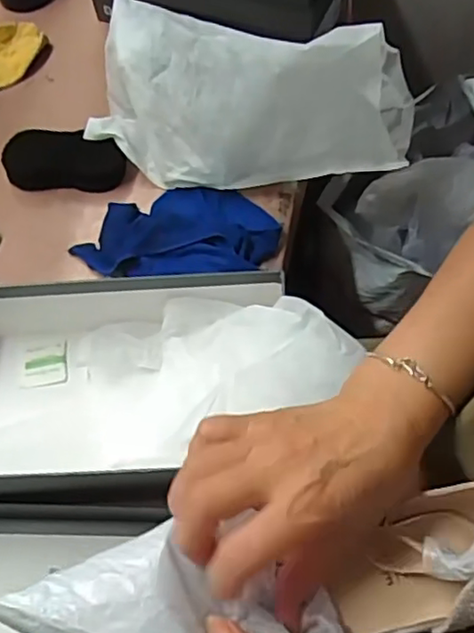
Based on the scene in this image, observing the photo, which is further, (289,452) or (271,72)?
(271,72)

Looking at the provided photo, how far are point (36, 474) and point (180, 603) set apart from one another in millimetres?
178

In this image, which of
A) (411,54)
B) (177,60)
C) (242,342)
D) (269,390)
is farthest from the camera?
(411,54)

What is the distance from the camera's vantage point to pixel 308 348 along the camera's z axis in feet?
1.415

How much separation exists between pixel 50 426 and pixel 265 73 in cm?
34.8

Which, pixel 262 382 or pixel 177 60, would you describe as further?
pixel 177 60

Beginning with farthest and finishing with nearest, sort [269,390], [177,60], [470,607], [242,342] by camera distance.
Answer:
[177,60] → [242,342] → [269,390] → [470,607]

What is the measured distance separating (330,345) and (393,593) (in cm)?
15.5

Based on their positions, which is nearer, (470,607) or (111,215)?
(470,607)

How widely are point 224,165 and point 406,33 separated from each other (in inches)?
25.30

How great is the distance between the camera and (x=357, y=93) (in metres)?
0.510

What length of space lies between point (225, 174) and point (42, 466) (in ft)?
1.059

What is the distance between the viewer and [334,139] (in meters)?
0.553

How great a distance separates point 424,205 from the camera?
719 millimetres

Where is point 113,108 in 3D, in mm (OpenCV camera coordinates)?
(-139, -234, 684)

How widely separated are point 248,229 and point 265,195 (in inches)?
1.99

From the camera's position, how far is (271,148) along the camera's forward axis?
574mm

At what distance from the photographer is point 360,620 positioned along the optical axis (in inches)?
13.07

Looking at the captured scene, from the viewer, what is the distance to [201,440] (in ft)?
1.091

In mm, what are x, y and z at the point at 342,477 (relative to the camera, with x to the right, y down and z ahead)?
(51, 77, 307)

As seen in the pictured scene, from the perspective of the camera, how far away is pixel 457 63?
1.115 metres

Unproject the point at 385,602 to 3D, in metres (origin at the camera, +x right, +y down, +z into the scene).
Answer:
(0.077, 0.147, 0.334)

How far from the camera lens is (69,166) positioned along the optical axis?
64.8 centimetres
